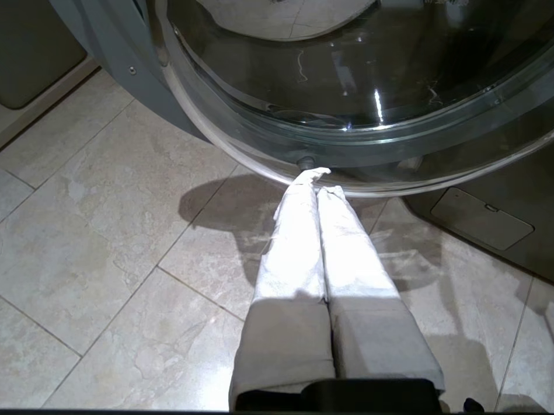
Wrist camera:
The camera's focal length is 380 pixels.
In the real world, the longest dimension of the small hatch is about 0.160 m.
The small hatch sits 0.715 m from the camera.
